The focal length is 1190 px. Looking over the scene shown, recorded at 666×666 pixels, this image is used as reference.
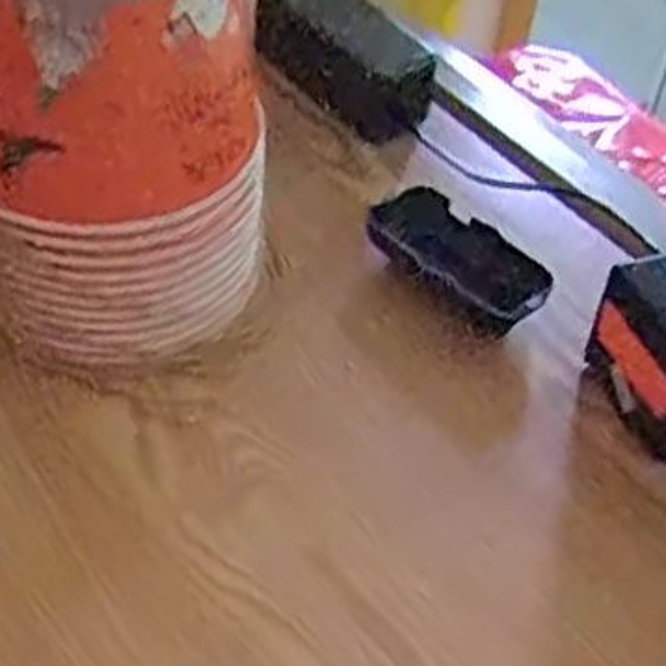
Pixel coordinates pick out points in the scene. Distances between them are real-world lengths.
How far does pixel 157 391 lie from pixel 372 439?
11.2 centimetres

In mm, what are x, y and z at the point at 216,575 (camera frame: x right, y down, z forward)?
(-53, 110, 527)

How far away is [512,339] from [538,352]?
0.064 ft

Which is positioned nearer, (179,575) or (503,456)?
(179,575)

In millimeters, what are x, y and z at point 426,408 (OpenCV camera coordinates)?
(49, 40, 617)

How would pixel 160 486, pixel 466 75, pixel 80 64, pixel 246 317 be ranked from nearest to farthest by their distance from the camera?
pixel 80 64, pixel 160 486, pixel 246 317, pixel 466 75

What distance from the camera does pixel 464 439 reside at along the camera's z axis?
60.2cm

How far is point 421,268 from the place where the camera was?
2.196 feet

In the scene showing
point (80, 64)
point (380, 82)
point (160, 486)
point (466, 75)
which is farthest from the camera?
point (466, 75)

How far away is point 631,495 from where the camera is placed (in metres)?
0.58

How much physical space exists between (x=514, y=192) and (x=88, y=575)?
0.36m

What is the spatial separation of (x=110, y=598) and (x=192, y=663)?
50 mm

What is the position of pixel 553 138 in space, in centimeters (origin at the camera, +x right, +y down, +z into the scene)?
(15.0, -13.0, 83.1)

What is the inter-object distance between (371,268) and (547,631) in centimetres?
24.4

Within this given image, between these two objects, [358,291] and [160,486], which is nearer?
[160,486]

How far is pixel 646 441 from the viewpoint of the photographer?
0.59 meters

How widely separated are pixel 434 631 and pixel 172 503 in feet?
0.45

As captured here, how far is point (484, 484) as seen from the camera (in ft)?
1.91

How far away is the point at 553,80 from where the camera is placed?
3.819ft

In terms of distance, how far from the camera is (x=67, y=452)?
57.0cm

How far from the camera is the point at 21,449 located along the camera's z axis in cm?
56.8

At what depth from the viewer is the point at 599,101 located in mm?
1132

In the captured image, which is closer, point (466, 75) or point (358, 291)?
point (358, 291)
